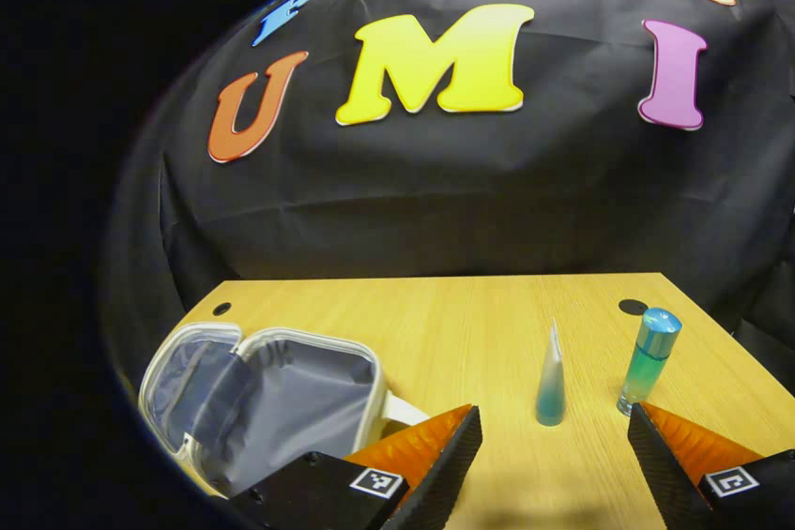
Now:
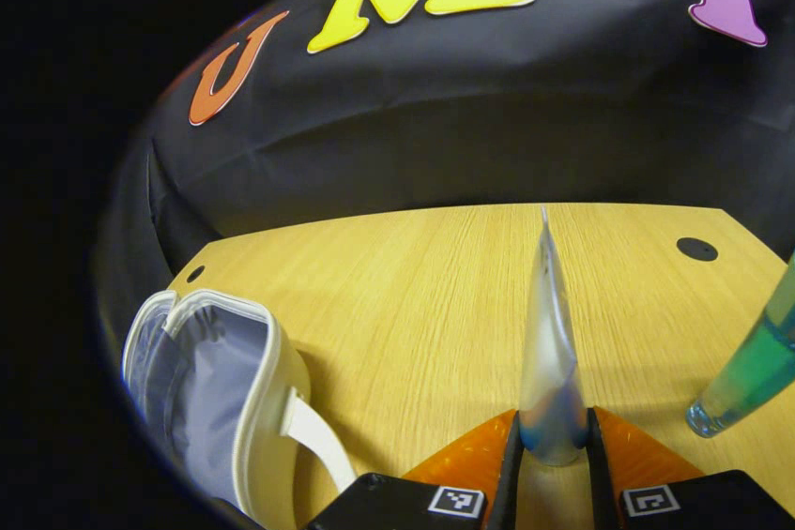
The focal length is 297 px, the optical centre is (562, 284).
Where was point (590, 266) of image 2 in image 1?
[558, 322]
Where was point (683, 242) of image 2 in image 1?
[623, 302]
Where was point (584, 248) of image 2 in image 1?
[552, 309]
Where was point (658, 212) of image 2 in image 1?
[608, 280]
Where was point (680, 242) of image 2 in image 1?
[621, 303]
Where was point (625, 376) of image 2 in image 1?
[579, 384]
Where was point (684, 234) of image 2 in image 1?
[625, 297]
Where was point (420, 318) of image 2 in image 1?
[451, 354]
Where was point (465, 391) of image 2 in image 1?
[487, 394]
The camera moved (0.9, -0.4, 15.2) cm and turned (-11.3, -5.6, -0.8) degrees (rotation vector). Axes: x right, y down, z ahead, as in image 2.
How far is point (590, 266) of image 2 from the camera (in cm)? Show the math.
Match in image 1: (558, 322)
Lens distortion: small
Corrected for the turn = (558, 322) rotated by (11.3, 5.6, 0.8) degrees = (587, 263)
Disparity in x = 587 - 590 = -3 px, too small to triangulate
Depth by eye: about 28.7 cm
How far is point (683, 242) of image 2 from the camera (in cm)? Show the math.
Match in image 1: (623, 302)
Lens distortion: too large to triangulate
Depth by eye: about 33.6 cm
